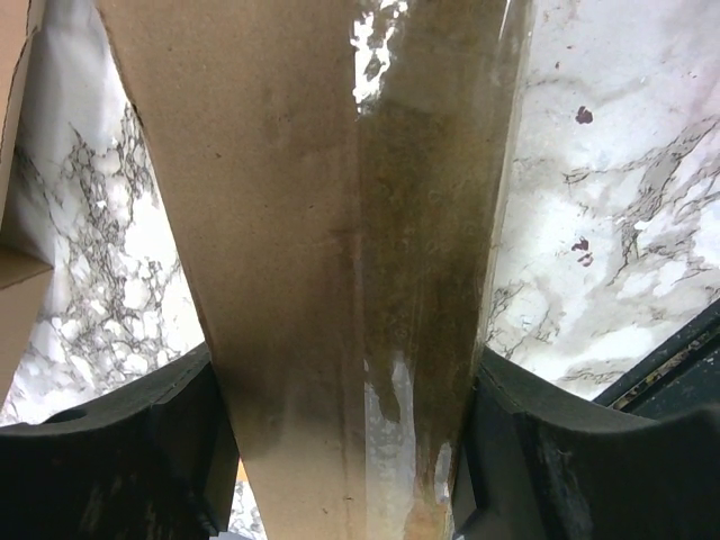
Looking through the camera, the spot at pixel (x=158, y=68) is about 7cm away.
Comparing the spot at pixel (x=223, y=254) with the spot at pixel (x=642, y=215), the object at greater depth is the spot at pixel (x=642, y=215).
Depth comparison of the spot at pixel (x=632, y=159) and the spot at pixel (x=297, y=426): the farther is the spot at pixel (x=632, y=159).
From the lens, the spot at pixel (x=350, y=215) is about 8cm away.
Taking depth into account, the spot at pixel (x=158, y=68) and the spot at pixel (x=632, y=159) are 24cm apart.
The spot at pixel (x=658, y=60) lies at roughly 21cm from the camera.
